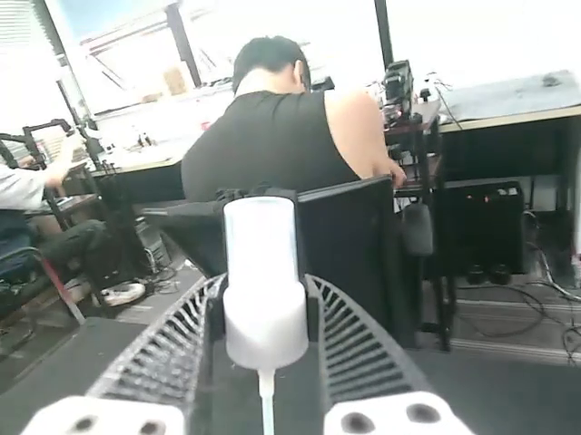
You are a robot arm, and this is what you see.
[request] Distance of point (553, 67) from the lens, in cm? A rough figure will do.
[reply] It's 147 centimeters away.
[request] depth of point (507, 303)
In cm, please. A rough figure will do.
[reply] Somewhere near 136 centimeters.
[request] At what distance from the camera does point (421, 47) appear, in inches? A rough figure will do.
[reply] About 64 inches.
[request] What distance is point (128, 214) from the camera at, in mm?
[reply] 2028 millimeters from the camera.
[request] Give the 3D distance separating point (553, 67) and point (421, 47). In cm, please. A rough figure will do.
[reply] Just about 47 centimeters.
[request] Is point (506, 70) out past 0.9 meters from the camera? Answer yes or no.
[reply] yes
